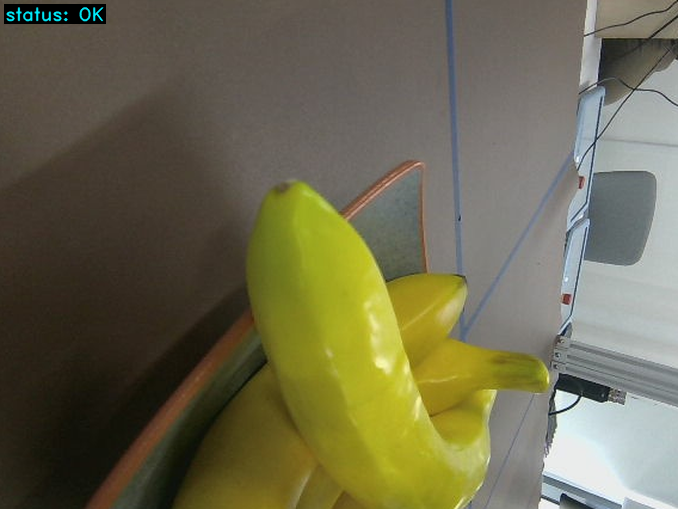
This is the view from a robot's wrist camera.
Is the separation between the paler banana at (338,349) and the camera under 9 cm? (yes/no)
No.
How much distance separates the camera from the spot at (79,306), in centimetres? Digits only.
18.4
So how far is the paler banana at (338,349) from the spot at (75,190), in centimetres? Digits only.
9.8
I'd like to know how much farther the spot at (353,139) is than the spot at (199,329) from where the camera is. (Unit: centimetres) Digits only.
7.1
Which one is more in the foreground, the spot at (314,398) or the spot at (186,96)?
spot at (314,398)
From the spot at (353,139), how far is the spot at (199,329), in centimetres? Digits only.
13.6
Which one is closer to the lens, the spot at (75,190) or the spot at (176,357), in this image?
spot at (75,190)
